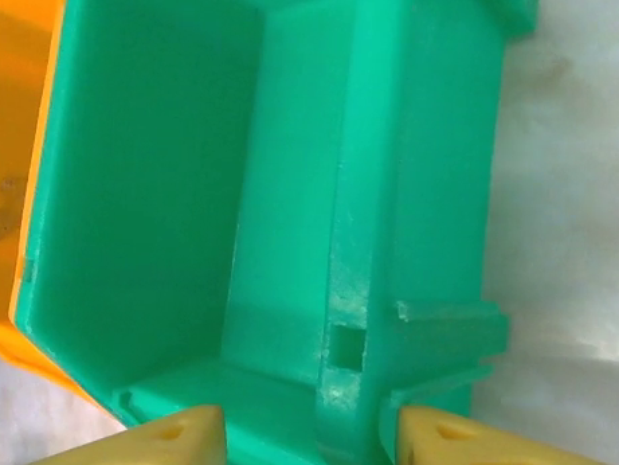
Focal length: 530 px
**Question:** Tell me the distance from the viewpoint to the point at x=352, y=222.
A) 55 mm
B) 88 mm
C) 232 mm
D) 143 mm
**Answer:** B)

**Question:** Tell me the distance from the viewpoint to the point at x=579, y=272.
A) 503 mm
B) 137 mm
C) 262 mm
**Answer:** B)

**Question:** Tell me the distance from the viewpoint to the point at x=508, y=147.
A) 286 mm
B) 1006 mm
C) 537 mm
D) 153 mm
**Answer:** D)

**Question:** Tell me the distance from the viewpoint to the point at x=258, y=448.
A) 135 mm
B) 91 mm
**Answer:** A)

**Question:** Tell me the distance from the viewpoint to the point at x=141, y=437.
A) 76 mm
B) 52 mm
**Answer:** A)

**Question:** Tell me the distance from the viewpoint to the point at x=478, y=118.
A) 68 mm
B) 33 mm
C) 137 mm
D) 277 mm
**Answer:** C)

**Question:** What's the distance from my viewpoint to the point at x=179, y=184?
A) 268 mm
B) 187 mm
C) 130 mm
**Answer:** B)

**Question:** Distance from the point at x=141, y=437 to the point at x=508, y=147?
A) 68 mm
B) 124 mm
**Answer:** B)

